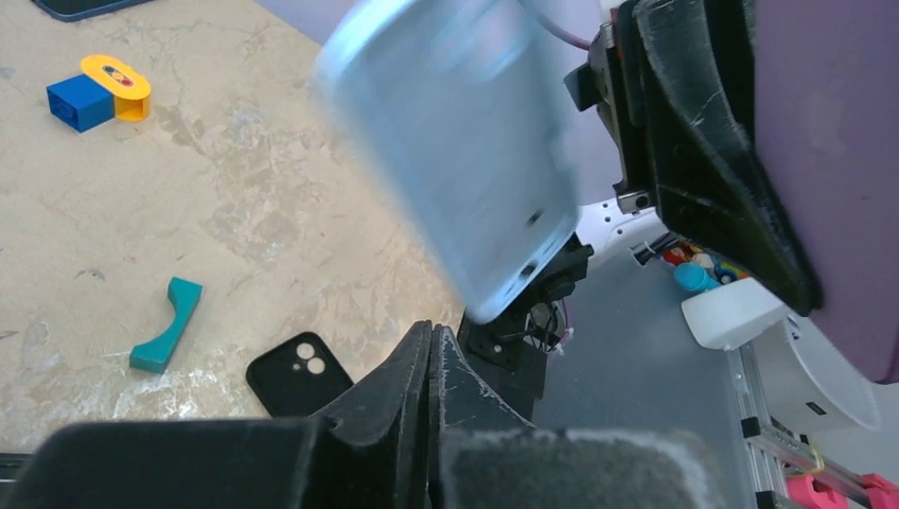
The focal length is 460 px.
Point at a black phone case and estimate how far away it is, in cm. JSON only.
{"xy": [295, 391], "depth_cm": 40.9}
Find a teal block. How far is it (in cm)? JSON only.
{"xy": [151, 354], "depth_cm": 35.0}
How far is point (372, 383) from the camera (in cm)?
9.5
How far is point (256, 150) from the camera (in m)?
0.533
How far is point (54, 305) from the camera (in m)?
0.355
